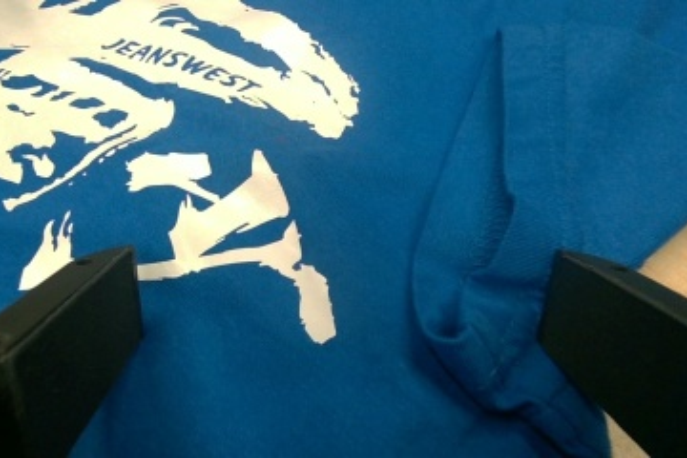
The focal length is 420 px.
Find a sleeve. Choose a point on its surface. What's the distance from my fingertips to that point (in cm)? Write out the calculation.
Where the fingertips would meet: at (330, 253), depth ≈ 11.2 cm
Sleeve: at (504, 266), depth ≈ 8.7 cm
Forward = object depth − fingertip depth = 8.7 − 11.2 = -2.5 cm
Right of the fingertips ≈ 3.5 cm
Down from the fingertips ≈ 0.1 cm
Total distance = √(forward² + right² + down²) = √((-2.5)² + 3.5² + 0.1²) = 4.3 cm
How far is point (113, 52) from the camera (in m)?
0.126
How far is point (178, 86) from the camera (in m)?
0.115
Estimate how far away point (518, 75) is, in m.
0.114
